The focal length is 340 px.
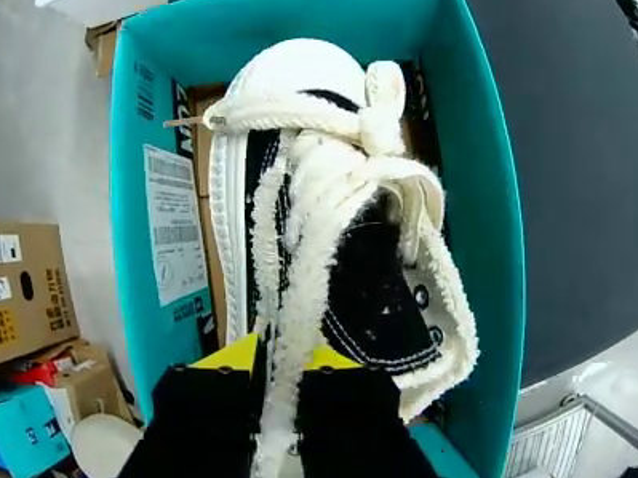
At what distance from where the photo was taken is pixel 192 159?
0.890 feet

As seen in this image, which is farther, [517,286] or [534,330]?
[534,330]

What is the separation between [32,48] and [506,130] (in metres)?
2.11

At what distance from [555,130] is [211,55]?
1.167ft

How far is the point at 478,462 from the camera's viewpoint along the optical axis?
0.577 feet

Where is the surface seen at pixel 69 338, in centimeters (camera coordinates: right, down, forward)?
(-99.5, 43.2, 106.1)

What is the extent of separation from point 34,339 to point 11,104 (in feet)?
4.14

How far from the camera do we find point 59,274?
42.68 inches

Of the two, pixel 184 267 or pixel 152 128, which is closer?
pixel 152 128

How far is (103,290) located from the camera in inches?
43.90

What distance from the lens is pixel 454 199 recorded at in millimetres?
251

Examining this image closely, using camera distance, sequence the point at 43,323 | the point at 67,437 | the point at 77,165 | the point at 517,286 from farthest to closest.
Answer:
the point at 77,165 → the point at 43,323 → the point at 67,437 → the point at 517,286

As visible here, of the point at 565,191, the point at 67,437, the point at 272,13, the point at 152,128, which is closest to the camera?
the point at 272,13

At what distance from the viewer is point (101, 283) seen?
3.655 feet

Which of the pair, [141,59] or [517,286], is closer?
[517,286]

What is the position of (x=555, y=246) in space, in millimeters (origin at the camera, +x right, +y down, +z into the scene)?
(254, 14, 297)

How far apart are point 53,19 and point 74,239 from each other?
4.119 ft

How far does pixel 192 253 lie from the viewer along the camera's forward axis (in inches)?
10.09

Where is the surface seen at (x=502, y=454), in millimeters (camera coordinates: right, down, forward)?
(113, 128, 148)

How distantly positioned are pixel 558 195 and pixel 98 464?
1.26 metres

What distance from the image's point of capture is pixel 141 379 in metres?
0.17

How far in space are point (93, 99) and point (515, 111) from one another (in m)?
1.45

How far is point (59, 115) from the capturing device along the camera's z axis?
1.10 m
